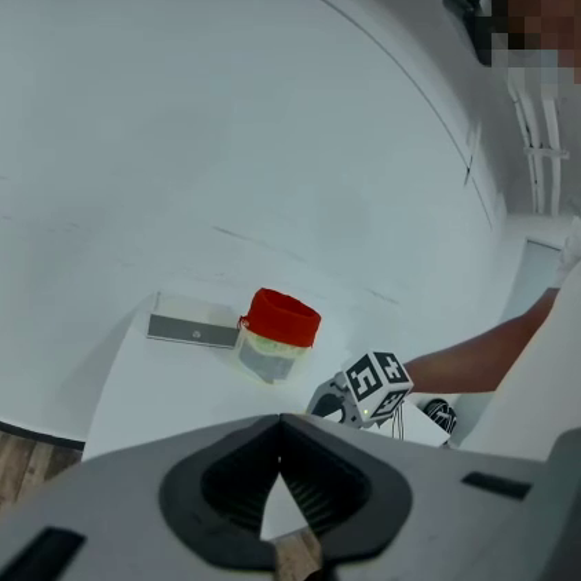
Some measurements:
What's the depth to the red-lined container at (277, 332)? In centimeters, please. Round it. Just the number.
45

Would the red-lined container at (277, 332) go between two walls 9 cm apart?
no

